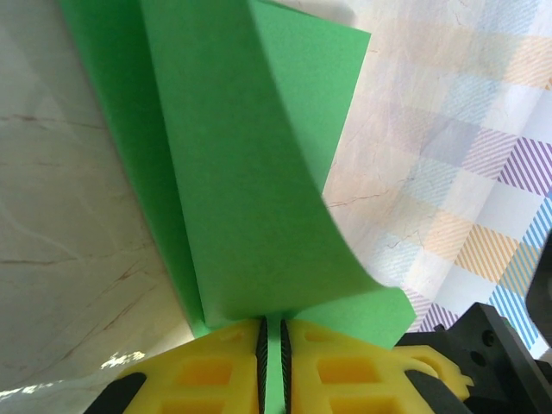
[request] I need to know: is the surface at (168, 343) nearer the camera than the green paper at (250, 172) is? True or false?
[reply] False
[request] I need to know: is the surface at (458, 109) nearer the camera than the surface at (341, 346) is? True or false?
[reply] False
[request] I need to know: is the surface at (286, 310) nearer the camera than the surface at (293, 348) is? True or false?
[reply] False
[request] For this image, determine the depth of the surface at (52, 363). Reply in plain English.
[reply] 6.6 cm or so.
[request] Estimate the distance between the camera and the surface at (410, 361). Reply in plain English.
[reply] 6.7 cm.
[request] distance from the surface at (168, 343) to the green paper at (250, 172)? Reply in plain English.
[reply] Around 5.4 cm, point to point.
